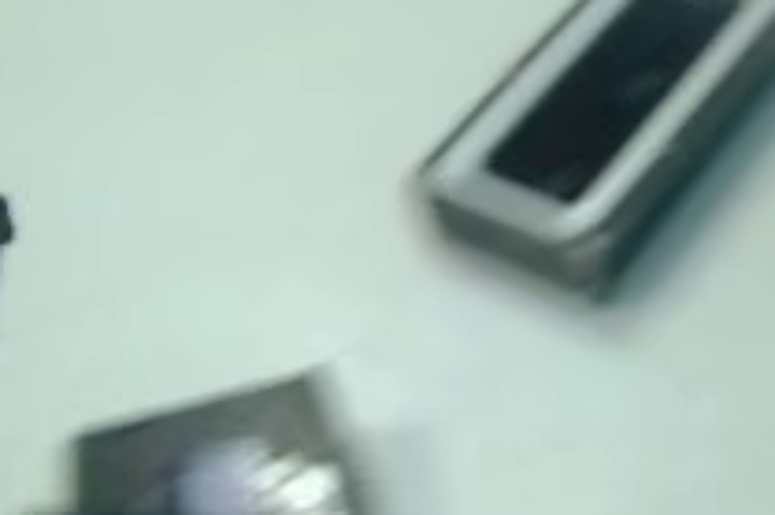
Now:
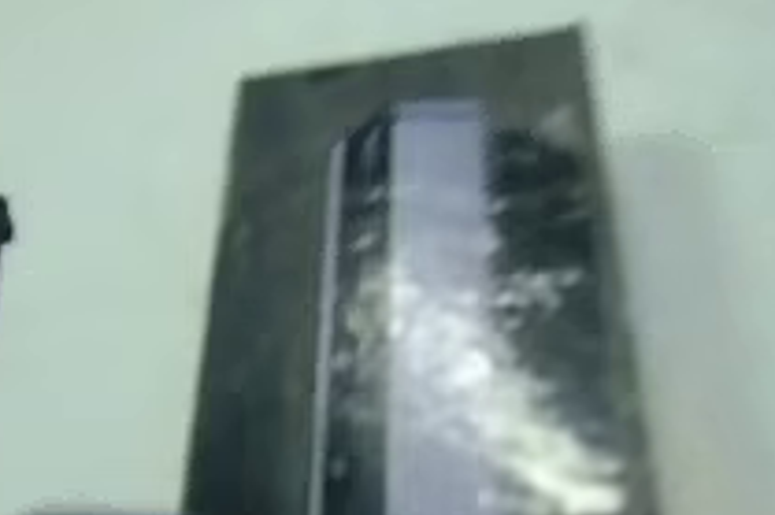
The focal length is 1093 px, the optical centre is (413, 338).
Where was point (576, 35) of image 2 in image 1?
[310, 386]
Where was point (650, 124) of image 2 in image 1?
[386, 419]
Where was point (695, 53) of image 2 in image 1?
[414, 357]
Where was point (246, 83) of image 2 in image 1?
[64, 448]
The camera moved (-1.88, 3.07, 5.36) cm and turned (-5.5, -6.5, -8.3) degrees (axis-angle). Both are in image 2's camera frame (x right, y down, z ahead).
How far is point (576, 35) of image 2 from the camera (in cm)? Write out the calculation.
Match in image 1: (310, 386)
Lens distortion: small
Without the rotation = (310, 386) rotated by (5.5, 6.5, 8.3) degrees = (436, 275)
Shift in y = 275 - 35 = 240 px
Pixels from centre = 275 - 338 = -63 px
Depth = (focal length * move down - pixels from centre * move ahead) / shift = (1093 * 3.07 - (-63) * 5.36) / 240 = (3355.51 - (-337.68)) / 240 = 3693.19 / 240 = 15.4 cm
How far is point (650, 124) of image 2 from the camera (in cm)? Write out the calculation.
Match in image 1: (386, 419)
Lens distortion: small
Without the rotation = (386, 419) rotated by (5.5, 6.5, 8.3) degrees = (506, 319)
Shift in y = 319 - 124 = 195 px
Pixels from centre = 319 - 338 = -19 px
Depth = (focal length * move down - pixels from centre * move ahead) / shift = (1093 * 3.07 - (-19) * 5.36) / 195 = (3355.51 - (-101.84)) / 195 = 3457.35 / 195 = 17.7 cm
